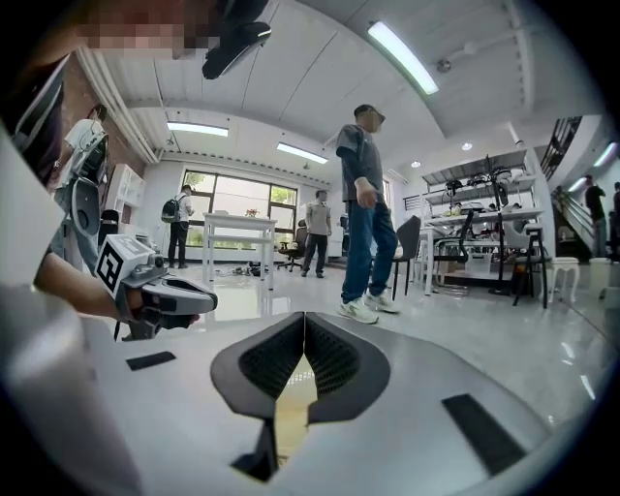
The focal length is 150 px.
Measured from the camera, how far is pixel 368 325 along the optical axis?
2.705 ft

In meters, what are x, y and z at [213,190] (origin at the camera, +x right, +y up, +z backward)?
(-2.781, 1.606, -3.713)

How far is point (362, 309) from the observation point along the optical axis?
3.142 feet

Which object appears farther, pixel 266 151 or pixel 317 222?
pixel 266 151

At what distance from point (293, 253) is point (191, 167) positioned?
385.0cm

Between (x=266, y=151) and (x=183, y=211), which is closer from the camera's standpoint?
(x=183, y=211)

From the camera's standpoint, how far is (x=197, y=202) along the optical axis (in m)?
3.500

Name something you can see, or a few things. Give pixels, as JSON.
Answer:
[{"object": "wastebasket", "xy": [290, 412]}]

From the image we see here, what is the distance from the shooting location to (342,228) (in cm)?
493.9

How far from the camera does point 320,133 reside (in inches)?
103.96

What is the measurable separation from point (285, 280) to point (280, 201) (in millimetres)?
3275

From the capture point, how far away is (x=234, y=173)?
12.838 feet

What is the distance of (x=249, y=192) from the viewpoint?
4.288 metres

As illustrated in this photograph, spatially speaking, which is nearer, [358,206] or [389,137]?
[358,206]

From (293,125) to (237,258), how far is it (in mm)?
3571

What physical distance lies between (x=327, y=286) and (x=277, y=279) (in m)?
0.827

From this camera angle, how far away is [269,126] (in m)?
2.238

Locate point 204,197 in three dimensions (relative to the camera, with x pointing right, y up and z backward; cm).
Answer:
(-299.2, 138.6, -360.8)
